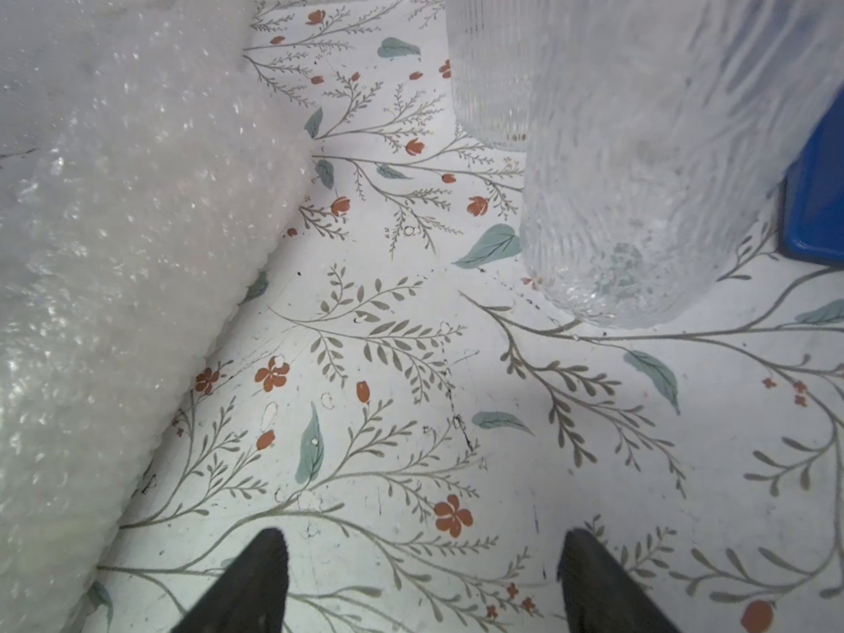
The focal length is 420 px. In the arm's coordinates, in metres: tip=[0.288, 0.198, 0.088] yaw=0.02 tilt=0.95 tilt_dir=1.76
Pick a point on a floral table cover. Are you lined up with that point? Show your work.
Floral table cover: pixel (789, 446)
Going straight down, the gripper lands at: (473, 553)
Offset right in the image ≈ 0.117 m
Offset up in the image ≈ 0.033 m
Image right, in the arm's axes = (cos(yaw), sin(yaw)) = (cos(0.02), sin(0.02)) = (1.000, 0.020)
Image up, in the arm's axes = (-sin(yaw), cos(yaw)) = (-0.020, 1.000)
Move = offset right · image right + offset up · image up = 0.117 · (1.000, 0.020) + 0.033 · (-0.020, 1.000) = (0.116, 0.035) m
New position = tip + move = (0.288, 0.198) + (0.116, 0.035) = (0.404, 0.233) m
Length of the move = √(0.116² + 0.035²) = 0.121 m
Lined up (within 0.02 m)? 0.121 ≥ 0.02, so no
